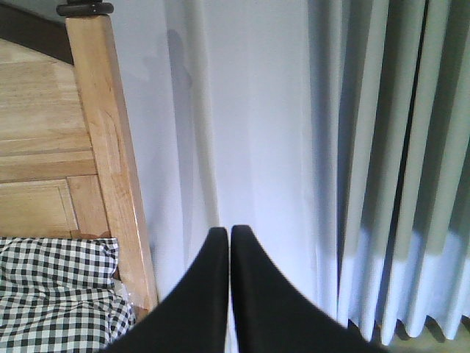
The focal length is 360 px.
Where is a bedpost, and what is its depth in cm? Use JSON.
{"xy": [90, 32], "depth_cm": 60.5}
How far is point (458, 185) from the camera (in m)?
1.022
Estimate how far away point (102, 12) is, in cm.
60.8
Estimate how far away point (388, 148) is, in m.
0.912
